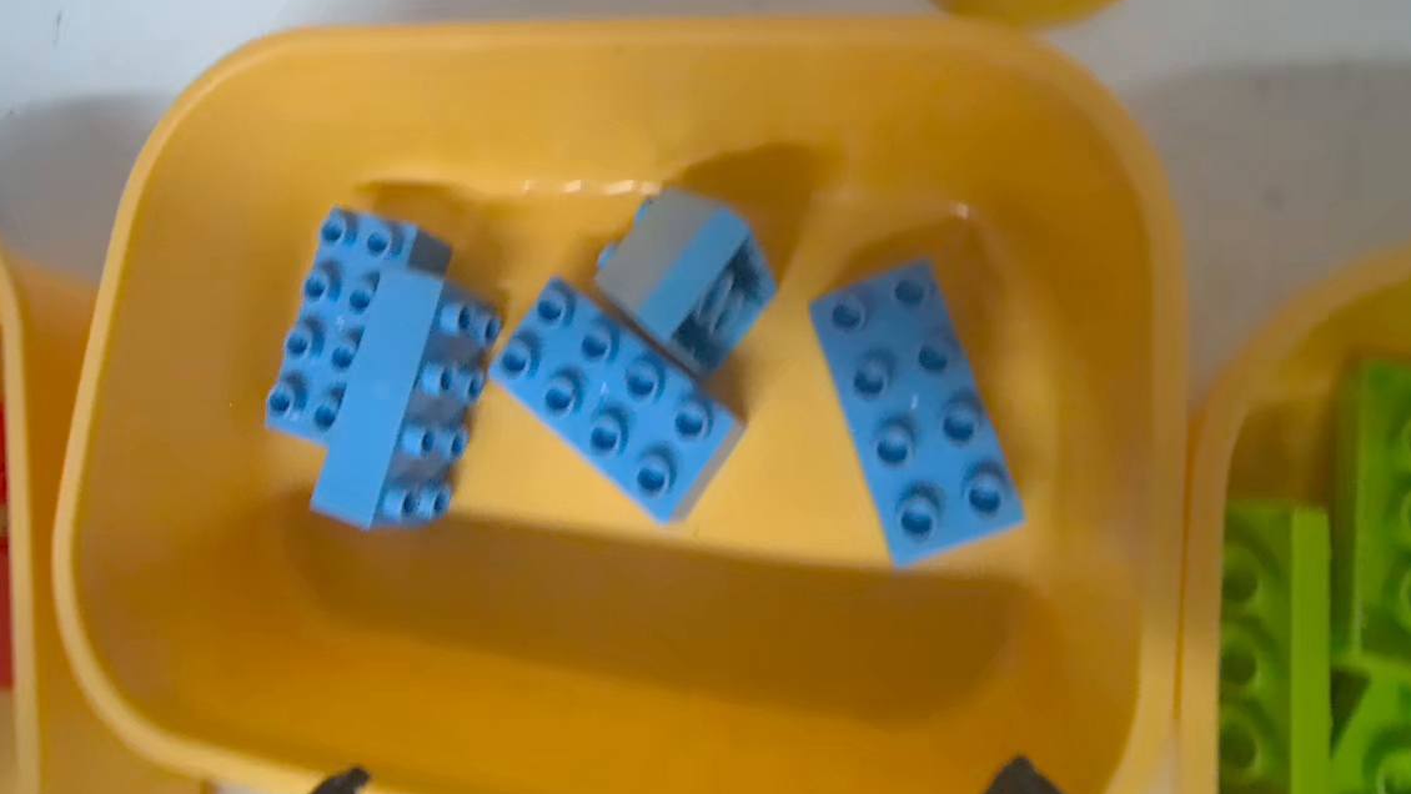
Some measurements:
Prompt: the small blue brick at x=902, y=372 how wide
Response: ~0.031m

